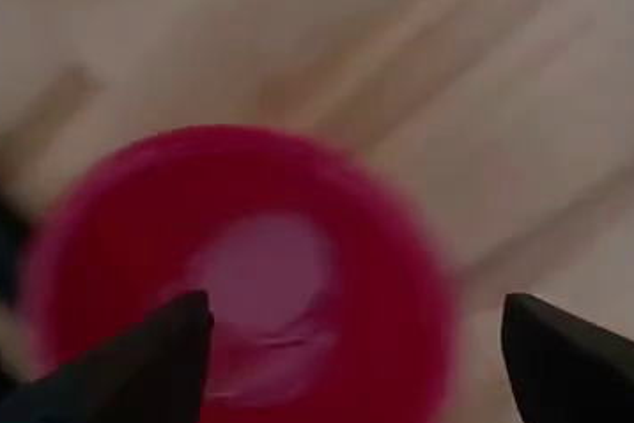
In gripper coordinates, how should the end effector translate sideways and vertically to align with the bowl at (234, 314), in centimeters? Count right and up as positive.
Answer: [-3.8, -3.8]
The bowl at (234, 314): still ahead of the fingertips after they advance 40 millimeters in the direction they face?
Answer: yes
